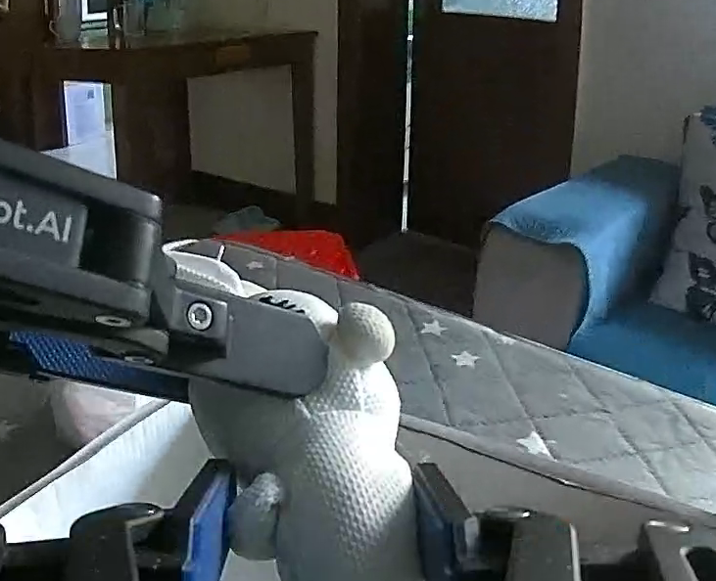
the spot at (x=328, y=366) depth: 16 centimeters
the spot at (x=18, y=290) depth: 9 centimeters
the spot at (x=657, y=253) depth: 147 centimeters
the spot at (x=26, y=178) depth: 9 centimeters
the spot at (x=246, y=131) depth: 274 centimeters
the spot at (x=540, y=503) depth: 31 centimeters
